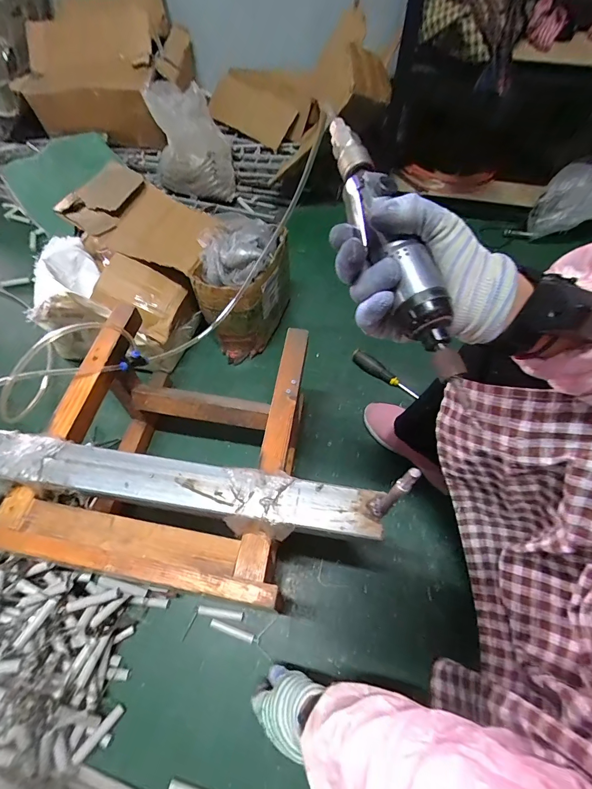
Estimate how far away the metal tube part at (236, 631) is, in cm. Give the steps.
Endpoints: (210, 621), (257, 642)
Real size ~ 8.6 cm
Size in the image = sqrt((257 - 210)**2 + (642 - 621)**2) = 51 px
Focal length ~ 370 px
Depth = focal length * real size / size in the image = 370 * 8.6 / 51 = 62.4 cm
